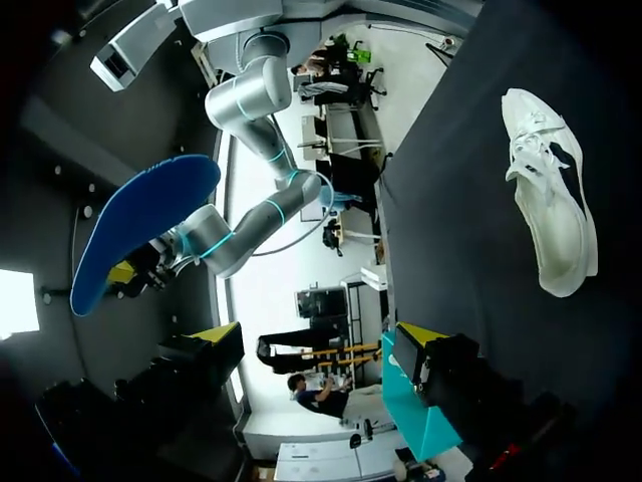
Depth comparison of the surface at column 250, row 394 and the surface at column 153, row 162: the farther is the surface at column 250, row 394.
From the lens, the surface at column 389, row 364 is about 0.66 meters away.
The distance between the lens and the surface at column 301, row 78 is 3.27 meters.
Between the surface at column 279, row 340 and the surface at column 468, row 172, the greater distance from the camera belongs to the surface at column 279, row 340.
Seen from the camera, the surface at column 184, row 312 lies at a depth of 2.70 meters.
